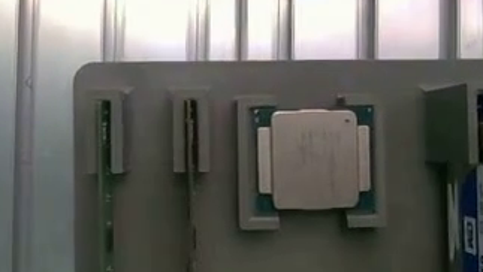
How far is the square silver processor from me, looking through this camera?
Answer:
10.0 inches.
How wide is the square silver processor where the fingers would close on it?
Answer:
1.5 inches.
